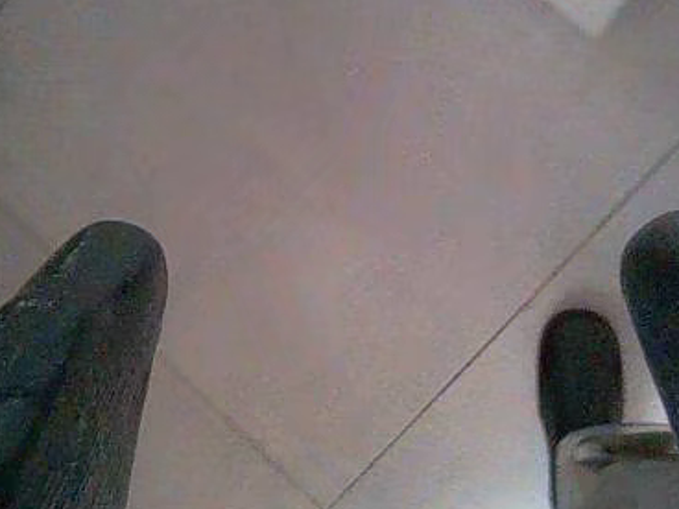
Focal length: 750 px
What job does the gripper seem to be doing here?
Unclear; nothing is being held
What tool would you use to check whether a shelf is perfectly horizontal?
A spirit level
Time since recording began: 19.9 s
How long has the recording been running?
19.9 s
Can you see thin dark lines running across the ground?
Yes, thin dark lines
Quick one: depth of pixel (x=130, y=353)?
The camera is 8.9 centimetres from pixel (x=130, y=353).
Estimate depth: pixel (x=569, y=220).
Around 62.0 centimetres.
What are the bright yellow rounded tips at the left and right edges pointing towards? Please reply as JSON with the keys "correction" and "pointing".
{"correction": "the rounded tips are black or very dark, not bright yellow", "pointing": "towards the top of the picture"}
Find the depth of the pale tiled floor located at (x=309, y=152).
Roughly 66.1 centimetres.
